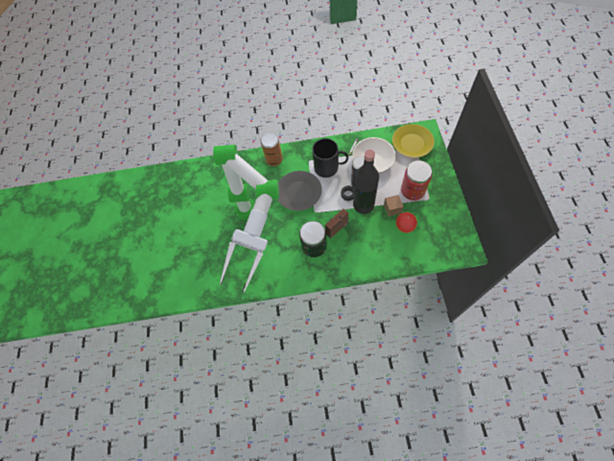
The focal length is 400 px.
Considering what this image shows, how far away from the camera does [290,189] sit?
146.3 centimetres

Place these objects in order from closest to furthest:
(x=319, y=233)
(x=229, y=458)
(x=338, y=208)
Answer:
1. (x=319, y=233)
2. (x=338, y=208)
3. (x=229, y=458)

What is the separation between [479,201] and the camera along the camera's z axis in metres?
1.535

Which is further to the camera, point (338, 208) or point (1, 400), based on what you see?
point (1, 400)

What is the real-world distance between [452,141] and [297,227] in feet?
2.628

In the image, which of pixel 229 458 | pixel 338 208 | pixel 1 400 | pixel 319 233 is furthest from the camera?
pixel 1 400

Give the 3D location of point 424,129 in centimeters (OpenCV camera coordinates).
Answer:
(44.5, -38.3, 151.8)

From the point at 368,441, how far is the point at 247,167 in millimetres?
1467

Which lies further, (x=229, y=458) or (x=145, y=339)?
(x=145, y=339)

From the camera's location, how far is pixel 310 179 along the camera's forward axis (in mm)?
1467

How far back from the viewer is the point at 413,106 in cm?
273.7

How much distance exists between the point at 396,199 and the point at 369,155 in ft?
0.901

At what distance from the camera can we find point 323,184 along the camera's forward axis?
1467 millimetres

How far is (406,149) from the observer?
150.3 cm

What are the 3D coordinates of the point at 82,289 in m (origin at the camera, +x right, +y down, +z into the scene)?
(-0.759, 0.200, 1.359)

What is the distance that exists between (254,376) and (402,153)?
134.2 cm

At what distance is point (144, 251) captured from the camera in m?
1.404

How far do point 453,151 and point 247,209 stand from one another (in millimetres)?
926

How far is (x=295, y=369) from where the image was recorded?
2065mm

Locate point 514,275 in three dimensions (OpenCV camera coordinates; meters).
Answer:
(1.135, 0.244, 2.193)

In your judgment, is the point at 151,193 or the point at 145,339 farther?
the point at 145,339

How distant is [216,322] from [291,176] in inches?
43.25

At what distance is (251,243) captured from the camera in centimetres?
114.2
